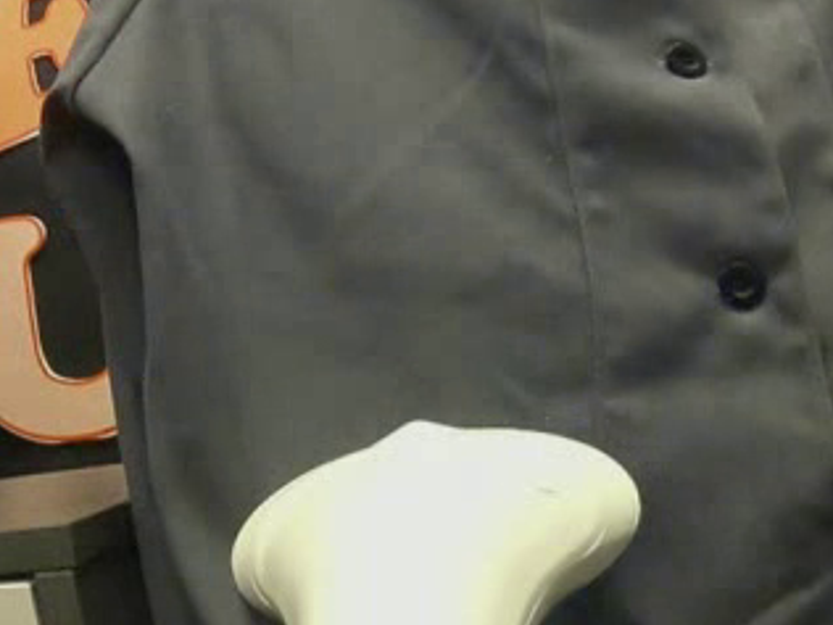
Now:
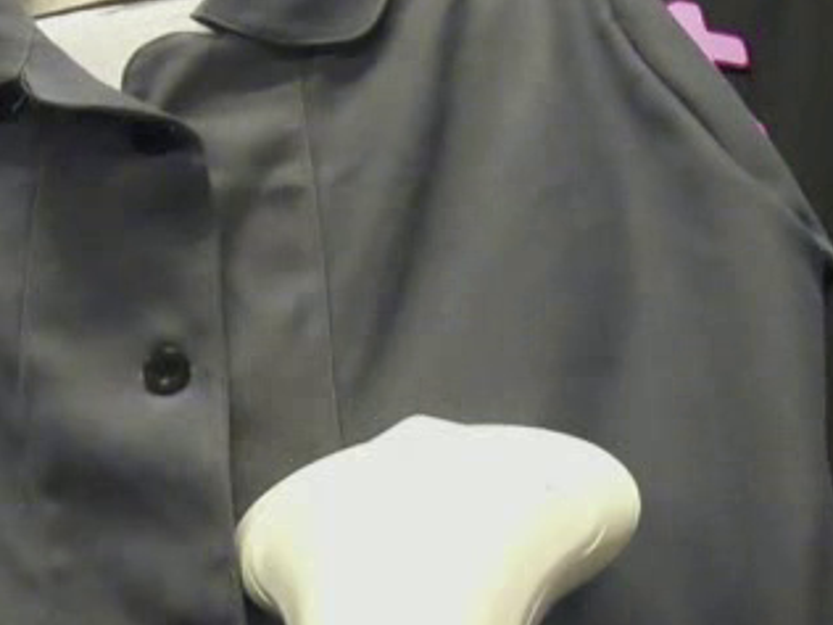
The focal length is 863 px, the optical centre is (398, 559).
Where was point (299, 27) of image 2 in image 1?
out of view
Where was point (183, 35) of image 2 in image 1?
out of view
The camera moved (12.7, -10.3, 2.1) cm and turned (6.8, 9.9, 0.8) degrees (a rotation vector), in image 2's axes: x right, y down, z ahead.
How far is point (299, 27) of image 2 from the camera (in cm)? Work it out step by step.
Match in image 1: out of view, so can't triangulate
Estimated depth ≈ 26.1 cm
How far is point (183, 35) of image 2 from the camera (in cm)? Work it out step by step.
Match in image 1: out of view, so can't triangulate
Estimated depth ≈ 26.0 cm
